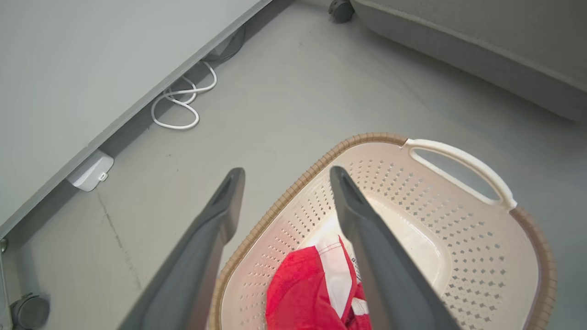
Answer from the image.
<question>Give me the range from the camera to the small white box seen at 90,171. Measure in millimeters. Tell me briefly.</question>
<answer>Roughly 485 millimetres.</answer>
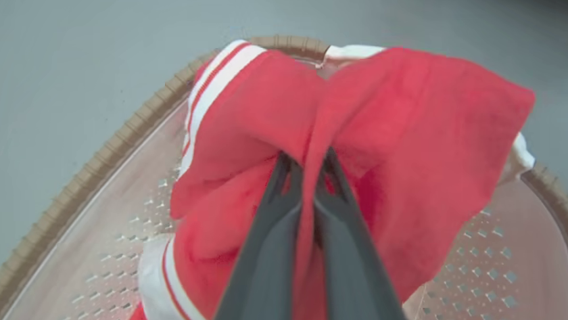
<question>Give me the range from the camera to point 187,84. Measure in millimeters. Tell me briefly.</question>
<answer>Roughly 175 millimetres.</answer>
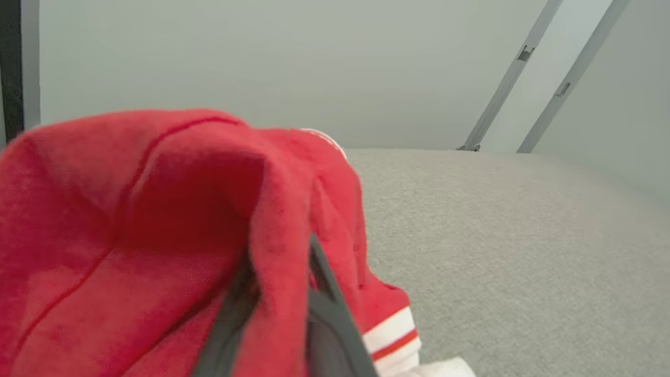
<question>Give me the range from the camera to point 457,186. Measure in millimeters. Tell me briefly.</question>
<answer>Roughly 391 millimetres.</answer>
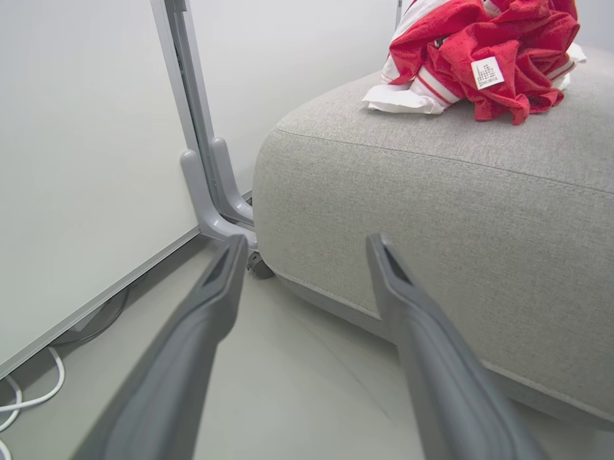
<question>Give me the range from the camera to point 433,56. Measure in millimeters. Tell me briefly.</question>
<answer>Roughly 304 millimetres.</answer>
